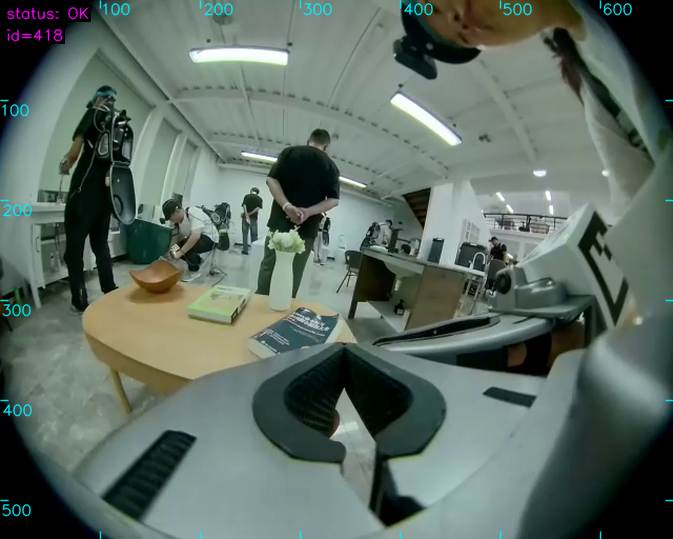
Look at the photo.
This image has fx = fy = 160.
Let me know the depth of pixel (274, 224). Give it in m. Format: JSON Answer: {"value_m": 1.08}
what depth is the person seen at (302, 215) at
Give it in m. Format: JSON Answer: {"value_m": 1.00}
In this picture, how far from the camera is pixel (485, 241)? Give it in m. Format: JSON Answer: {"value_m": 4.16}
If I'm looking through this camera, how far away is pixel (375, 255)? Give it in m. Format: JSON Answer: {"value_m": 1.26}
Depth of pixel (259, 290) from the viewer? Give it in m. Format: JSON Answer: {"value_m": 1.19}
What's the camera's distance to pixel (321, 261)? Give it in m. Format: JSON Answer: {"value_m": 4.60}
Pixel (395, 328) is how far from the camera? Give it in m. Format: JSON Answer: {"value_m": 1.17}
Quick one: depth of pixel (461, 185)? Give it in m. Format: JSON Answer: {"value_m": 2.53}
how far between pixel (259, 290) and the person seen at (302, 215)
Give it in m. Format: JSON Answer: {"value_m": 0.69}
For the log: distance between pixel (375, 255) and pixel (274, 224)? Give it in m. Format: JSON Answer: {"value_m": 0.81}
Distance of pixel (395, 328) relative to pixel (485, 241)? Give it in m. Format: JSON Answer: {"value_m": 5.48}
